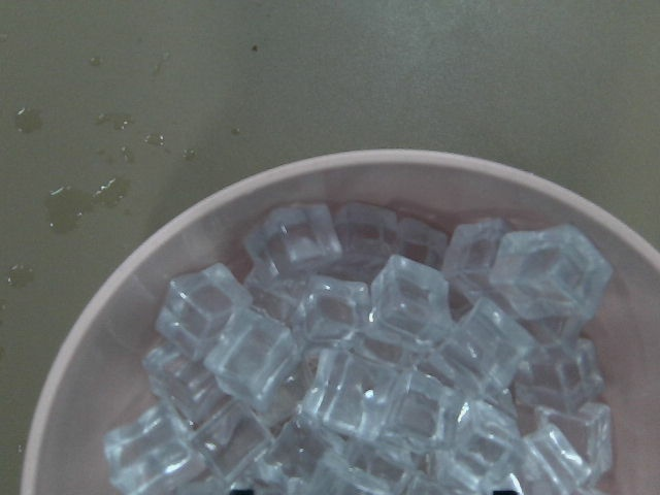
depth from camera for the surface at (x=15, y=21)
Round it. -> Looking through the camera, the surface at (x=15, y=21) is about 22 centimeters away.
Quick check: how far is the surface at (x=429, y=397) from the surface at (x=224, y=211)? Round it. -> Measured point to point, the surface at (x=429, y=397) and the surface at (x=224, y=211) are 9 centimeters apart.
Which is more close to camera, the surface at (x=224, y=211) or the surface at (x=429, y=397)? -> Of the surface at (x=429, y=397) and the surface at (x=224, y=211), the one nearer the lens is the surface at (x=224, y=211).
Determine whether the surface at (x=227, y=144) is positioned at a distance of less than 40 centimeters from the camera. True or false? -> True.
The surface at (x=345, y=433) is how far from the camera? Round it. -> Relative to the camera, the surface at (x=345, y=433) sits at a depth of 16 centimeters.
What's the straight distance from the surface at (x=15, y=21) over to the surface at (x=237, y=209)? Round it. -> The real-world distance between the surface at (x=15, y=21) and the surface at (x=237, y=209) is approximately 18 centimeters.
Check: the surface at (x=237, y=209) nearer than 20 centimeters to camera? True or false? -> True.
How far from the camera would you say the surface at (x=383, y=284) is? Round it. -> Judging by eye, the surface at (x=383, y=284) is 16 centimeters from the camera.
